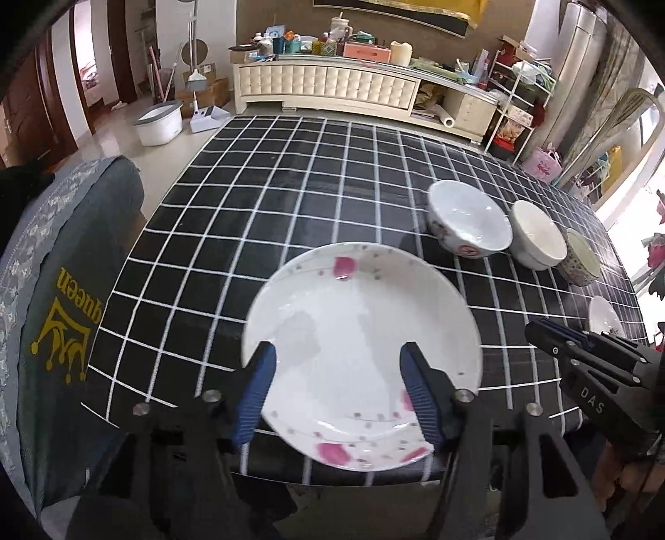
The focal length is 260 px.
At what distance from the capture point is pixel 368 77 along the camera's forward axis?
116.0 cm

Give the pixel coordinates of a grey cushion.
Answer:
[50,291]

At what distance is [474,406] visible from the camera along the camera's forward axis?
2.56 inches

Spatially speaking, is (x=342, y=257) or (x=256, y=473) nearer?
(x=256, y=473)

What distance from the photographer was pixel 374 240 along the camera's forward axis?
0.290 m

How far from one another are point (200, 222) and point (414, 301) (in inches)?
10.22

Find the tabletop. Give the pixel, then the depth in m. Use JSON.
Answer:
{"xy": [291, 200], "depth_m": 0.311}

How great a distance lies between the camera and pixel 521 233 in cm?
26.3

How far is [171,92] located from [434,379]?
219.0 cm

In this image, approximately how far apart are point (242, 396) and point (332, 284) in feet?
0.521

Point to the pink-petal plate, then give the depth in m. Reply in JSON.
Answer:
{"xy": [362, 353], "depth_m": 0.210}

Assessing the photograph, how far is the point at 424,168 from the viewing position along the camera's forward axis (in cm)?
39.3

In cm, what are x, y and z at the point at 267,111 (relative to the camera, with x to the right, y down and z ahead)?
(-44.6, -108.6, 135.7)

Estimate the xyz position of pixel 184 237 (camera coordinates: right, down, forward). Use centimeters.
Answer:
(-18.0, -4.8, 26.3)

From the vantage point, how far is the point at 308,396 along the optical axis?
0.590ft

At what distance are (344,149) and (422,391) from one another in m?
0.404

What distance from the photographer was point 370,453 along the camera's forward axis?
14.8 centimetres

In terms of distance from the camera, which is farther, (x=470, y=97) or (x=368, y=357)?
(x=470, y=97)

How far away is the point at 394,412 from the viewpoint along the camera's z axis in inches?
7.18

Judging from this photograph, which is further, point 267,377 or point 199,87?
point 199,87
